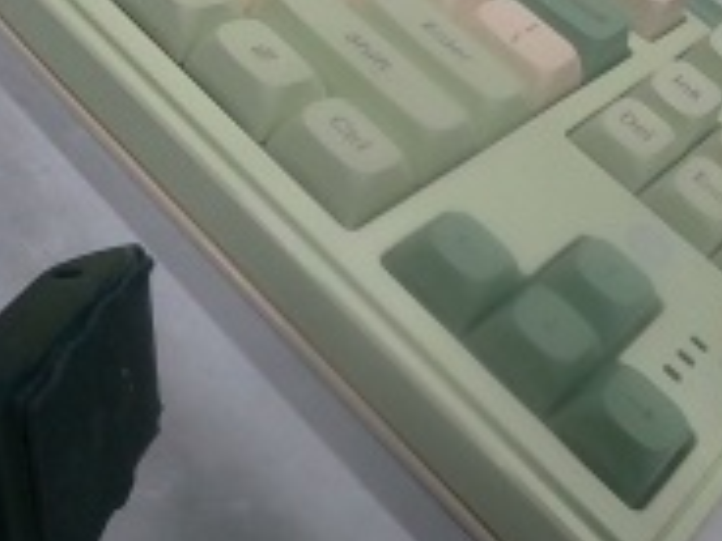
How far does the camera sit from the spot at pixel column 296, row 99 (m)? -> It's 0.155m away.
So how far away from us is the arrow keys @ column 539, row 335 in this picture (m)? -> Roughly 0.135m.
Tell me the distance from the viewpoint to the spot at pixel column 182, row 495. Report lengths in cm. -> Maybe 13.3cm.
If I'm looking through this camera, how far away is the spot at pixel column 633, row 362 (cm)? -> 14.7cm or so.
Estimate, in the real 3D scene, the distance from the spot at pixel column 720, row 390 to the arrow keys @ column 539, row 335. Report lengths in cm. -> I'd say 3.8cm.
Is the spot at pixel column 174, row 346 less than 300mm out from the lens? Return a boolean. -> True
